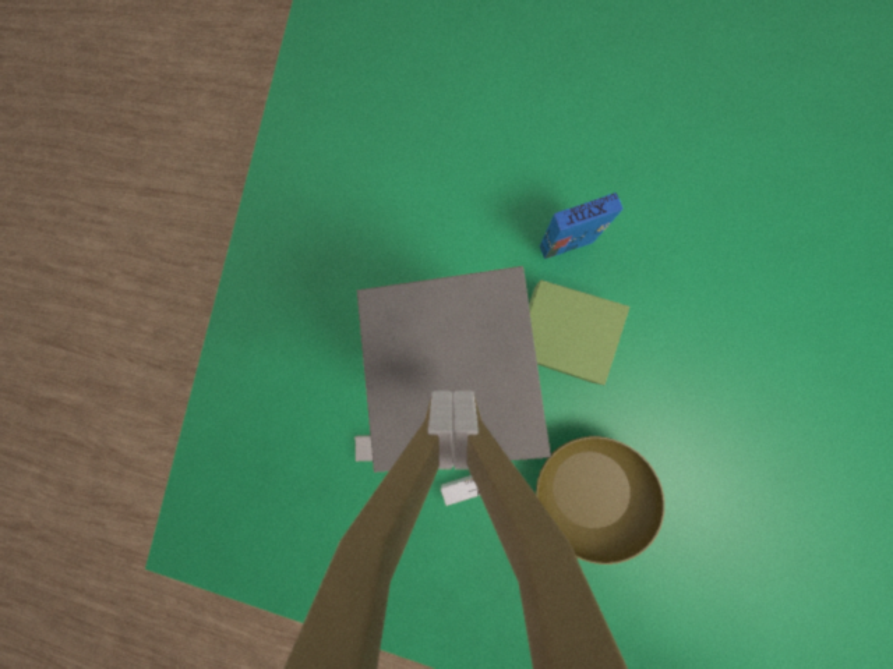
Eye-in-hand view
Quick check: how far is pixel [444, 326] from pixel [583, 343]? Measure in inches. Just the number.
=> 9.0
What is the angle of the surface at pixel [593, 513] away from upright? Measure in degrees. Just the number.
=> 90
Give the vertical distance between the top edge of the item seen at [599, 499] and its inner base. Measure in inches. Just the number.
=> 1.1
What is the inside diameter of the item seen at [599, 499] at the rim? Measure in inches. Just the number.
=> 5.0
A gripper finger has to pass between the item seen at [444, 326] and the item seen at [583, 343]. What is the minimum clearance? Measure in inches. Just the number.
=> 0.2
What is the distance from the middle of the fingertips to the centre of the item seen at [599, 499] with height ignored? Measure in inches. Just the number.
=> 7.2
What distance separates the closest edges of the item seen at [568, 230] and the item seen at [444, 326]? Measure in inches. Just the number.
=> 3.6
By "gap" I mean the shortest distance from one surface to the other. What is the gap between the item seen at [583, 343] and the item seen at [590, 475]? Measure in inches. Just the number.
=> 2.2
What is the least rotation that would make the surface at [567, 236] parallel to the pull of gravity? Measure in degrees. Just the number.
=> 0
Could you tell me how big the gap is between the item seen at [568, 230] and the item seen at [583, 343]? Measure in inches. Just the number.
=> 1.5
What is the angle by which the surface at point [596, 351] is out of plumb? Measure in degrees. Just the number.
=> 90
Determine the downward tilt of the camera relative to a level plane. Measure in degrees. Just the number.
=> 82
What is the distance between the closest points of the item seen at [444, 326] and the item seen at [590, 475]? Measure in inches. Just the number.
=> 2.4
